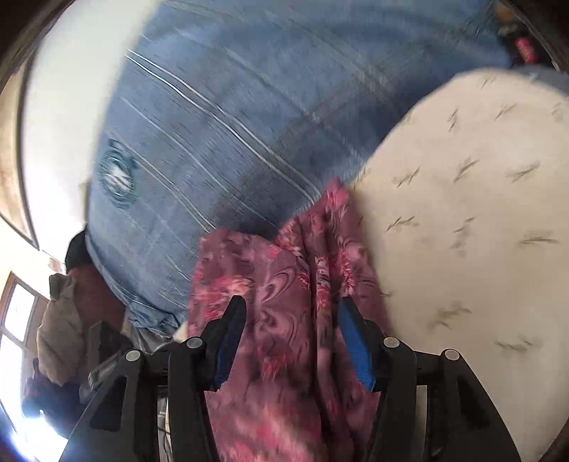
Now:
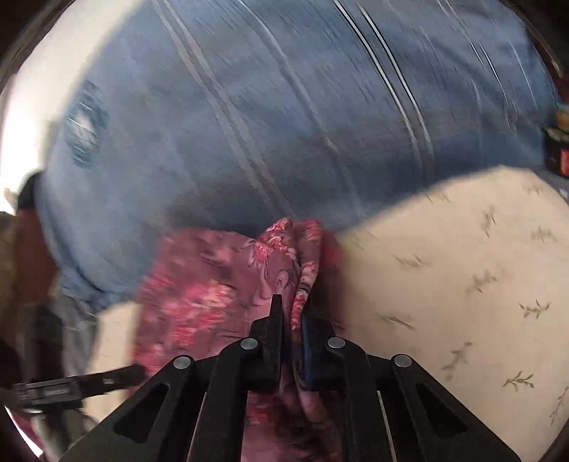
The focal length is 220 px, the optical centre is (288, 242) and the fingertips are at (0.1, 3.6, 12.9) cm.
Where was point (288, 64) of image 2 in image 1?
[260, 73]
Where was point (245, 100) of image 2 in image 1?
[241, 110]
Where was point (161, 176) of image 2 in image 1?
[196, 191]
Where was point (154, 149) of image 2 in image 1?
[183, 172]
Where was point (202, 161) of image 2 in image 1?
[225, 166]
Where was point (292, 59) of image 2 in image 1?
[261, 69]
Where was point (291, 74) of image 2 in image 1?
[265, 80]
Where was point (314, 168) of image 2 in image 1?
[311, 140]
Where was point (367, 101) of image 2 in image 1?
[328, 75]
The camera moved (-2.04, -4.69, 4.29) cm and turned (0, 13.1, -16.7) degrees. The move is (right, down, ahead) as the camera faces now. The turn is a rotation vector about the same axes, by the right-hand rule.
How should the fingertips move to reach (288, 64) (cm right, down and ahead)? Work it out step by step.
Same point in image 1: (260, 73)
Lens distortion: too large to triangulate
Depth by eye ≈ 16.5 cm
Right of the camera ≈ 0.1 cm
Down from the camera ≈ -17.7 cm
Offset = (right, down, depth) - fingertips = (0.1, -17.7, 16.5) - (0.1, 3.6, 12.9) = (0.0, -21.3, 3.6) cm
Between the fingers? no
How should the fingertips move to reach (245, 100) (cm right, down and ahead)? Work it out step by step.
Same point in image 1: (241, 110)
Lens distortion: too large to triangulate
Depth by eye ≈ 18.9 cm
Right of the camera ≈ -4.4 cm
Down from the camera ≈ -14.7 cm
Offset = (right, down, depth) - fingertips = (-4.4, -14.7, 18.9) - (0.1, 3.6, 12.9) = (-4.5, -18.3, 6.0) cm
Between the fingers? no
